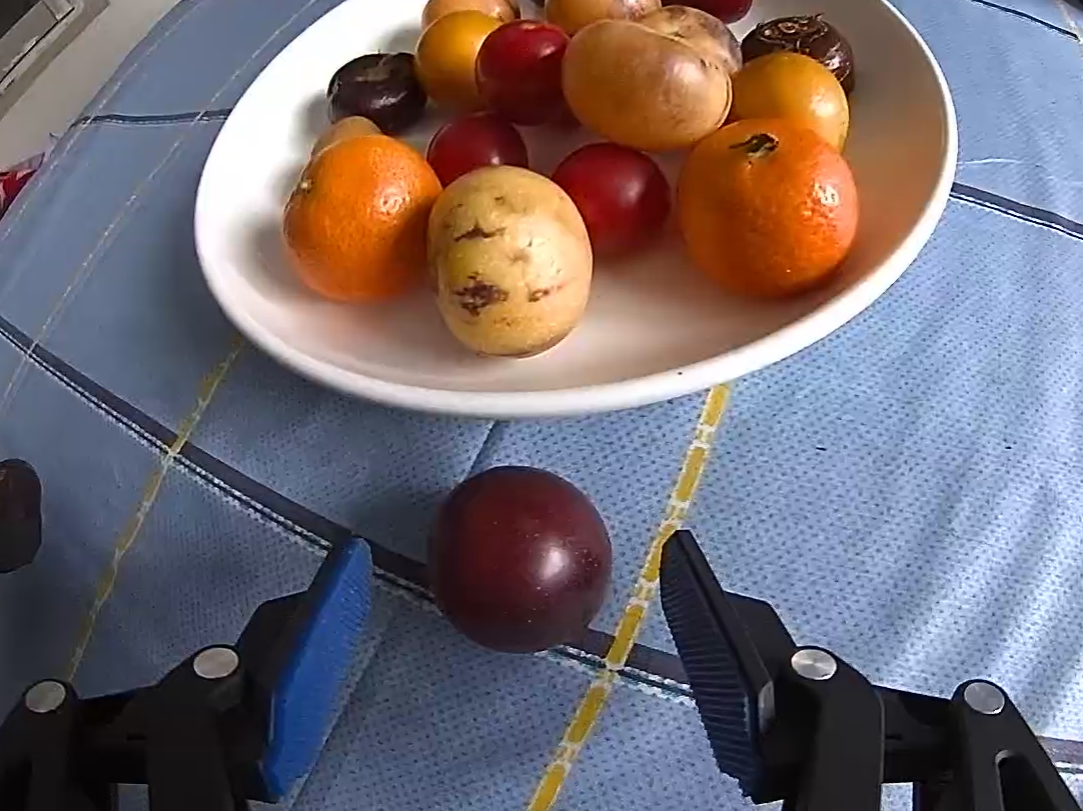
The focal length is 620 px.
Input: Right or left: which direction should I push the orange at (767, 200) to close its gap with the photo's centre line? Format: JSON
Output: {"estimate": "left"}
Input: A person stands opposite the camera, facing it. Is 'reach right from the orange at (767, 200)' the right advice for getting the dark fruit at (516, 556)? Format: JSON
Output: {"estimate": "yes"}
